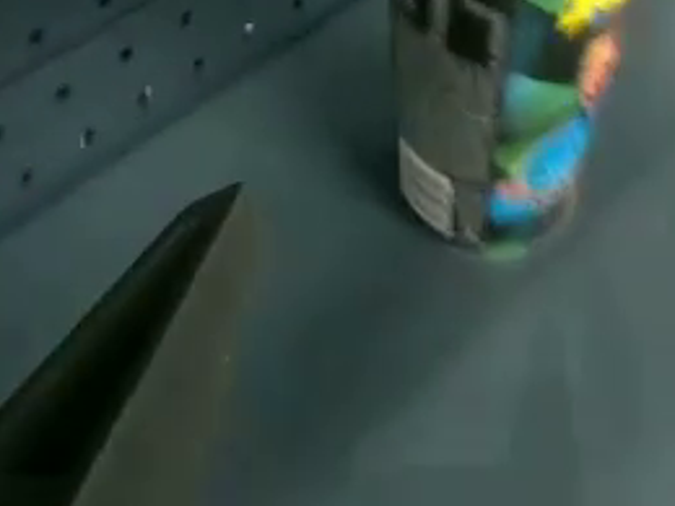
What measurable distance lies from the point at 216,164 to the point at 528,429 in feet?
0.516

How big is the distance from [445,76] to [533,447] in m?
0.122

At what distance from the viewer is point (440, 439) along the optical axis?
10.92 inches

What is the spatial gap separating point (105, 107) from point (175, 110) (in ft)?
0.099

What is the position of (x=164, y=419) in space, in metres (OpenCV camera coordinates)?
(-0.018, 0.018, 0.098)

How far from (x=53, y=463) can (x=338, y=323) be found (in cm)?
21.5

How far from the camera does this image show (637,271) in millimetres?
301

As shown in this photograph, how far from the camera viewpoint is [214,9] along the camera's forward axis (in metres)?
0.337

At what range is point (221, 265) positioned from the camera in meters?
0.116

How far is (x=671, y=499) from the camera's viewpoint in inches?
10.12

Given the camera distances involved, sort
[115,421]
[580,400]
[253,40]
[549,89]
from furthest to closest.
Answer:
[253,40] → [580,400] → [549,89] → [115,421]

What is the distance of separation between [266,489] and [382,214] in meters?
0.108

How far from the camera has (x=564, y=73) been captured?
0.759 ft

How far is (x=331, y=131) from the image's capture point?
34.8cm

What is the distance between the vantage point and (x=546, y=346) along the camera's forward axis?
0.290 meters

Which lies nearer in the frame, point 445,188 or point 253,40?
point 445,188

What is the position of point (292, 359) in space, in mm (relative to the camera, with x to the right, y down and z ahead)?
(-13, 36, 298)

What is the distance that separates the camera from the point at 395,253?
0.316m

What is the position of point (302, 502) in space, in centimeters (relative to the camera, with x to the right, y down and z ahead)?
(-0.9, 7.8, 27.3)

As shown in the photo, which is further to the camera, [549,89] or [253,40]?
[253,40]

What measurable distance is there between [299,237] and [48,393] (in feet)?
0.764

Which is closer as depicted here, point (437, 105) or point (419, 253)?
point (437, 105)

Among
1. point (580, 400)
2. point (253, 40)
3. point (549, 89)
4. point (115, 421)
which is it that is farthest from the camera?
point (253, 40)
